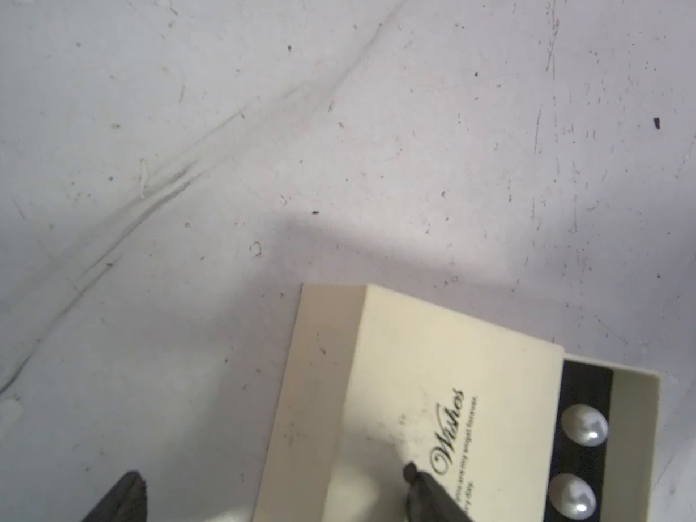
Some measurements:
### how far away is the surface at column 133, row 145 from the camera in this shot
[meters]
0.10 meters

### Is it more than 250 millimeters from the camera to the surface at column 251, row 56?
no

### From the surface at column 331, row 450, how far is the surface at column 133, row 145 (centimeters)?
9 centimeters

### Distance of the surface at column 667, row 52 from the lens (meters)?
0.25 meters

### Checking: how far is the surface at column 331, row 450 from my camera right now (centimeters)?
9 centimeters

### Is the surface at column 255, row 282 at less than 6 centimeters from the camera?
no

